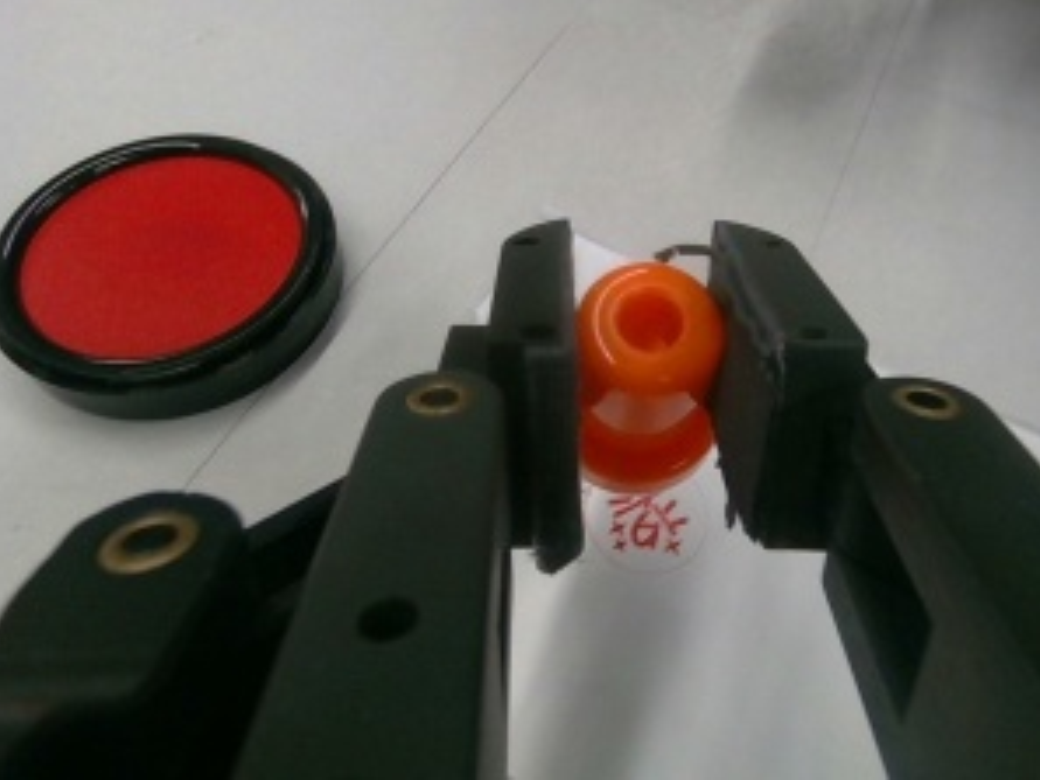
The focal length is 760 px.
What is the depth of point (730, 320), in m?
0.10
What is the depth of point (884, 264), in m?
0.18
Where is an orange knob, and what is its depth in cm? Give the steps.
Location: (646, 313)
Opposite edges: (651, 264), (651, 491)
Size in pixels = 491 - 264 = 227 px
Actual size: about 3.1 cm
Distance from the camera = focal length * actual size / size in pixels = 760 * 3.1 / 227 = 10.4 cm
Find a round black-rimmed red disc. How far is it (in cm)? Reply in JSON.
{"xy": [162, 271], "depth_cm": 15.5}
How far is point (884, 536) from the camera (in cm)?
7.3
